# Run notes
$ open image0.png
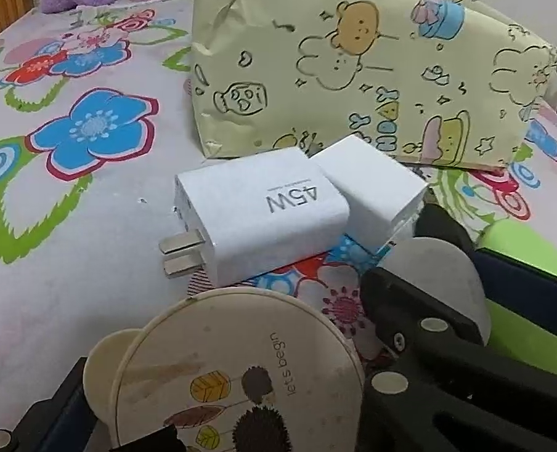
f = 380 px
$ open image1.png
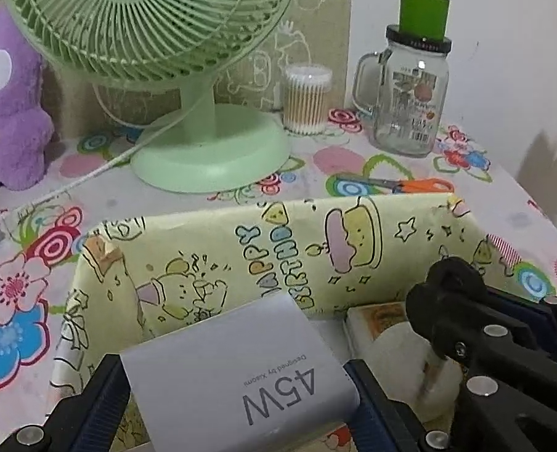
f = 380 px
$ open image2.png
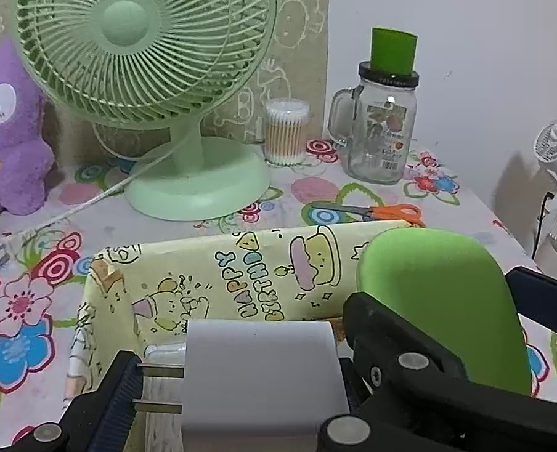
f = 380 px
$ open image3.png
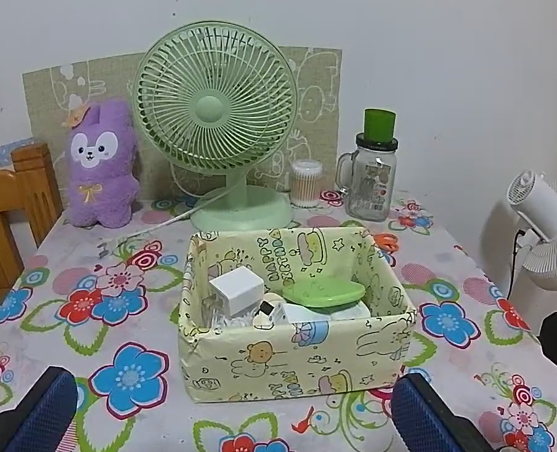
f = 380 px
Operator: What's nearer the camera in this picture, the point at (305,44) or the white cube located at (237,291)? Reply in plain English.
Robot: I'd say the white cube located at (237,291).
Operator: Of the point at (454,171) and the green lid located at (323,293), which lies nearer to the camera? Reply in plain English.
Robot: That's the green lid located at (323,293).
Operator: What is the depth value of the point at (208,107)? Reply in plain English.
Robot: I'd estimate 17.6 inches.
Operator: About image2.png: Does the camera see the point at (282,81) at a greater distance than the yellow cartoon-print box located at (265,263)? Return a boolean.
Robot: True
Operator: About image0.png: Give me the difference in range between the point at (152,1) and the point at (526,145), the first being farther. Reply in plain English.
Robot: 5.8 inches farther.
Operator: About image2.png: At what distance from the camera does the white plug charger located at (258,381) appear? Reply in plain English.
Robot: It's about 3.7 inches away.
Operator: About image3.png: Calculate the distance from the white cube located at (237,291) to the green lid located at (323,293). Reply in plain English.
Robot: It comes to 3.4 inches.
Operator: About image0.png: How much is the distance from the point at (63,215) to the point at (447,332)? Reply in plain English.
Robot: Approximately 6.3 inches.
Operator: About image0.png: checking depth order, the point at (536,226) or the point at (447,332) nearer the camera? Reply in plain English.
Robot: The point at (447,332), it seems.
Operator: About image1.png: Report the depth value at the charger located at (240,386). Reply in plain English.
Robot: It's about 3.6 inches away.
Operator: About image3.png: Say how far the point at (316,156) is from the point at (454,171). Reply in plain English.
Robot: ~13.3 inches
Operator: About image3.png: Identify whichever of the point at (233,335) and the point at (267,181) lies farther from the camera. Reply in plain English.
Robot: the point at (267,181)
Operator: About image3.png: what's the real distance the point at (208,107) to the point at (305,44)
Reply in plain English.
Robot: Looks like 11.8 inches.
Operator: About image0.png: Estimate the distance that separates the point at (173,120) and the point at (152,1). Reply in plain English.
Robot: Best guess: 12.9 inches.
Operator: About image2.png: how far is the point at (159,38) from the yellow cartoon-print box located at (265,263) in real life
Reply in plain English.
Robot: Straight line: 6.9 inches.
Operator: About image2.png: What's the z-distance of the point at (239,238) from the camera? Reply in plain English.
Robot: Approximately 8.4 inches.
